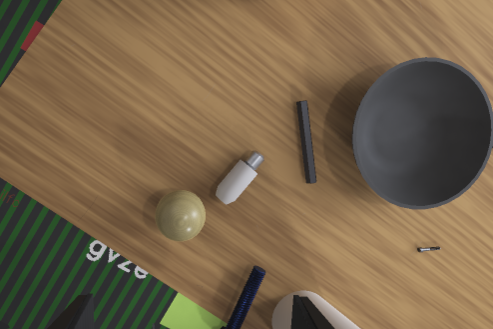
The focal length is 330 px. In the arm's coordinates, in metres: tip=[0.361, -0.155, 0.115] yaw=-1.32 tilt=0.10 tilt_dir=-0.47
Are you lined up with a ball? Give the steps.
Ball: at (180, 215)
Going straight down, the gripper lands at: (186, 235)
Error right in the image ~ -0.005 m
Error up in the image ~ 0.016 m
Image right, in the arm's axes = (cos(yaw), sin(yaw)) = (cos(-1.32), sin(-1.32)) = (0.248, -0.969)
Image up, in the arm's axes = (-sin(yaw), cos(yaw)) = (0.969, 0.248)
Move = error right * image right + error up * image up = -0.005 * (0.248, -0.969) + 0.016 * (0.969, 0.248) = (0.014, 0.009) m
Goal = tip + move = (0.361, -0.155) + (0.014, 0.009) = (0.375, -0.146) m
Distance to move = sqrt(0.014**2 + 0.009**2) = 0.017 m
Lined up (within 0.02 m)? 0.017 < 0.02, so yes
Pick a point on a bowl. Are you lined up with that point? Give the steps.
Bowl: at (423, 133)
Going straight down, the gripper lands at: (186, 235)
Error right in the image ~ 0.208 m
Error up in the image ~ 0.079 m
Image right, in the arm's axes = (cos(yaw), sin(yaw)) = (cos(-1.32), sin(-1.32)) = (0.248, -0.969)
Image up, in the arm's axes = (-sin(yaw), cos(yaw)) = (0.969, 0.248)
Move = error right * image right + error up * image up = 0.208 * (0.248, -0.969) + 0.079 * (0.969, 0.248) = (0.128, -0.182) m
Goal = tip + move = (0.361, -0.155) + (0.128, -0.182) = (0.489, -0.337) m
Distance to move = sqrt(0.128**2 + (-0.182)**2) = 0.223 m
Lined up (within 0.02 m)? 0.223 >= 0.02, so no
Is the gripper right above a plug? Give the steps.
Plug: at (239, 178)
Going straight down, the gripper lands at: (186, 235)
Error right in the image ~ 0.041 m
Error up in the image ~ 0.040 m
Image right, in the arm's axes = (cos(yaw), sin(yaw)) = (cos(-1.32), sin(-1.32)) = (0.248, -0.969)
Image up, in the arm's axes = (-sin(yaw), cos(yaw)) = (0.969, 0.248)
Move = error right * image right + error up * image up = 0.041 * (0.248, -0.969) + 0.040 * (0.969, 0.248) = (0.049, -0.030) m
Goal = tip + move = (0.361, -0.155) + (0.049, -0.030) = (0.410, -0.185) m
Distance to move = sqrt(0.049**2 + (-0.030)**2) = 0.057 m
Lined up (within 0.02 m)? 0.057 >= 0.02, so no
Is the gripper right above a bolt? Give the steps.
Bolt: at (245, 300)
Going straight down, the gripper lands at: (186, 235)
Error right in the image ~ 0.052 m
Error up in the image ~ -0.065 m
Image right, in the arm's axes = (cos(yaw), sin(yaw)) = (cos(-1.32), sin(-1.32)) = (0.248, -0.969)
Image up, in the arm's axes = (-sin(yaw), cos(yaw)) = (0.969, 0.248)
Move = error right * image right + error up * image up = 0.052 * (0.248, -0.969) + (-0.065) * (0.969, 0.248) = (-0.050, -0.067) m
Goal = tip + move = (0.361, -0.155) + (-0.050, -0.067) = (0.311, -0.222) m
Distance to move = sqrt((-0.050)**2 + (-0.067)**2) = 0.084 m
Lined up (within 0.02 m)? 0.084 >= 0.02, so no
